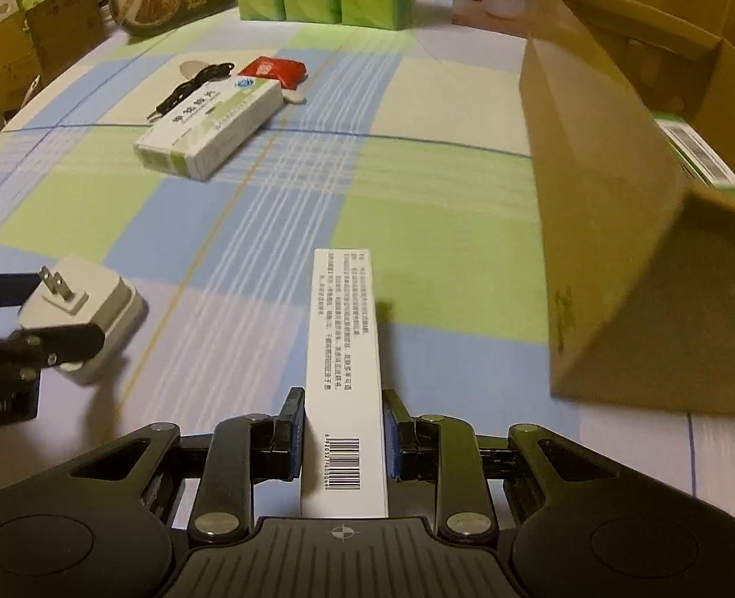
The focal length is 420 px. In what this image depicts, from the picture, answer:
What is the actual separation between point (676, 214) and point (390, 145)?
0.247 meters

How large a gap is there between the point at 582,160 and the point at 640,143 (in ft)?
0.215

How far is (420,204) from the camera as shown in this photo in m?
0.277

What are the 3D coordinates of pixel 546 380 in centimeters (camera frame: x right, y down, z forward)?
(9.0, 4.0, 20.1)

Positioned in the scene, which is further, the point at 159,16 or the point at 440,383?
the point at 159,16

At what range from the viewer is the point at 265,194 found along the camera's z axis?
28.4cm

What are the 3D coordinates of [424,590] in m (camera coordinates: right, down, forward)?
(0.008, 0.037, 0.046)

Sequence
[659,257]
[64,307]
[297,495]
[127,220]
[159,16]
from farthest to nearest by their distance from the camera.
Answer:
1. [159,16]
2. [127,220]
3. [64,307]
4. [297,495]
5. [659,257]

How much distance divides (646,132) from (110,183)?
354 millimetres

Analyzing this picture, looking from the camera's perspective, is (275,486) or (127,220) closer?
(275,486)

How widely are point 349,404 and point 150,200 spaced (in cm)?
24.2

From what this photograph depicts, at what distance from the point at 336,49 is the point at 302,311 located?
35.8 centimetres

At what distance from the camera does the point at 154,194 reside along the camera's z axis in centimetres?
28.6

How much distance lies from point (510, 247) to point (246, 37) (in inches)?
17.57

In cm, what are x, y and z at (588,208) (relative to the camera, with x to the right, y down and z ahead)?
(9.9, -4.0, 17.1)

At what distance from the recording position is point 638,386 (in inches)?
6.74

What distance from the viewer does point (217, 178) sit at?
11.62 inches

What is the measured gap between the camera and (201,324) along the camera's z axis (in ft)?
0.712

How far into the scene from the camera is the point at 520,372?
20.4 cm

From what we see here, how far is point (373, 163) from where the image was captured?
0.303 m

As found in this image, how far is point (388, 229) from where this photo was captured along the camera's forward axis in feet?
0.859

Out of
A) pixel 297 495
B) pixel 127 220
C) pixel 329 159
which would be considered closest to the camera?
pixel 297 495
